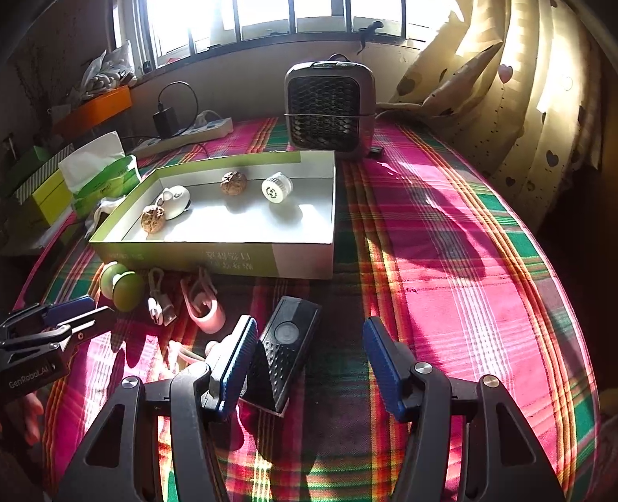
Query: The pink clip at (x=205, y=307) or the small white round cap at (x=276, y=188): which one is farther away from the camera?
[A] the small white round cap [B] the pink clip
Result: [A]
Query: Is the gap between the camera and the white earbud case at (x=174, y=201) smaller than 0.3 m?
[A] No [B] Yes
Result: [B]
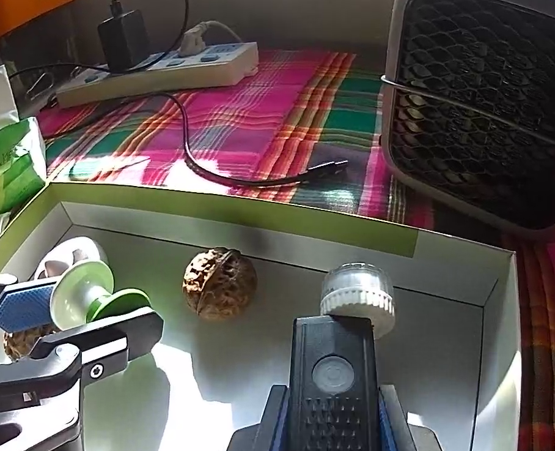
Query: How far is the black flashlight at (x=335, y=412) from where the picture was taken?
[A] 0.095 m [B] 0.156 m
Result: [A]
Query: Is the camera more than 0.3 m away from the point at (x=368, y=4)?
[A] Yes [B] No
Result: [A]
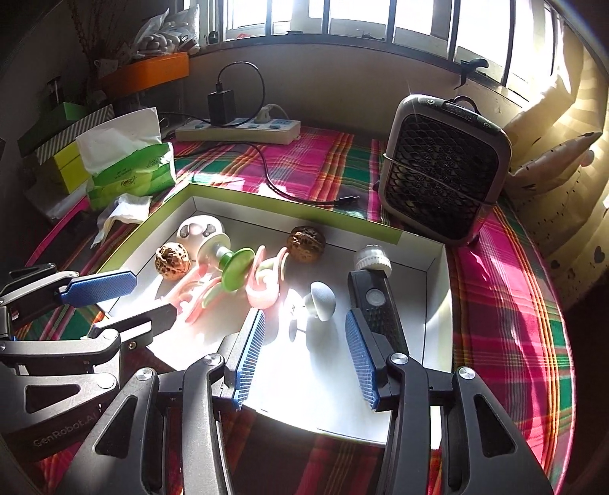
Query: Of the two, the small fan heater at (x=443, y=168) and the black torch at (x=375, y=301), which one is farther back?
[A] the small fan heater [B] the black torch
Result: [A]
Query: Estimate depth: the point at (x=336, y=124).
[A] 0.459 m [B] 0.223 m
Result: [A]
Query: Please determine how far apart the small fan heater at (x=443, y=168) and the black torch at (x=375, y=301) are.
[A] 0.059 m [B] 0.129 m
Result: [B]
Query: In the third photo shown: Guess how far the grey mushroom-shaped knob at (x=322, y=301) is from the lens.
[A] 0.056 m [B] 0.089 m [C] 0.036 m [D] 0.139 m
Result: [D]
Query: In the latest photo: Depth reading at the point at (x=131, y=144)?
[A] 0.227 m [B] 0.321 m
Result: [A]
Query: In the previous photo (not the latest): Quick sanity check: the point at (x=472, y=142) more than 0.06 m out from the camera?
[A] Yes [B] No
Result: [A]
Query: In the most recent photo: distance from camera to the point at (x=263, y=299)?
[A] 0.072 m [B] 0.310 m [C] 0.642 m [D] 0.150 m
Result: [D]
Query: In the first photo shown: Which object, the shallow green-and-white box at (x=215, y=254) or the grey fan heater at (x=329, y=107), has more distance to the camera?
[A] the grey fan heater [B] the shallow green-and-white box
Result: [A]
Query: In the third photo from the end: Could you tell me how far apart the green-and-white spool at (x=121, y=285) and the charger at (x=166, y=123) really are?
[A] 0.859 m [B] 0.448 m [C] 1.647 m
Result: [B]
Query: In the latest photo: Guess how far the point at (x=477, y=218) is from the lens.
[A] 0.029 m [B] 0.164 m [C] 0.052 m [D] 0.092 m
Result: [B]
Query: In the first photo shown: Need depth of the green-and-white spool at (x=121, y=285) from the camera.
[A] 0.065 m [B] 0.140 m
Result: [B]
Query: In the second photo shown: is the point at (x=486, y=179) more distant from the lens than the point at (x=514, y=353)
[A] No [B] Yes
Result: [B]
